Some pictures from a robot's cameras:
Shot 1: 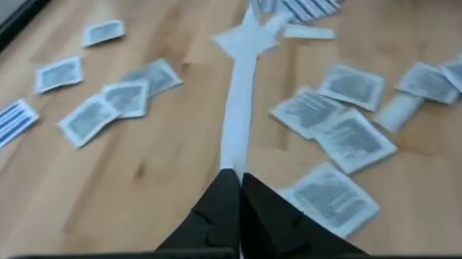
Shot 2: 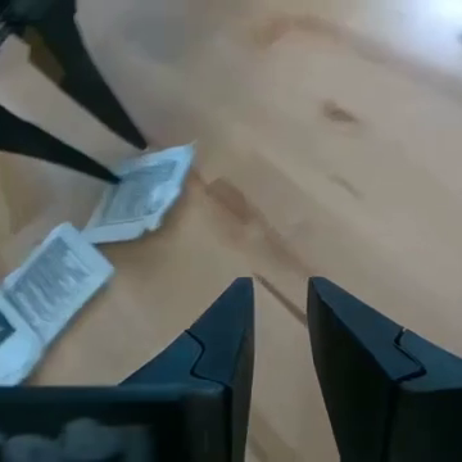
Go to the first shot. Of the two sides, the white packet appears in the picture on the right.
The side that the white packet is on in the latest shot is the left.
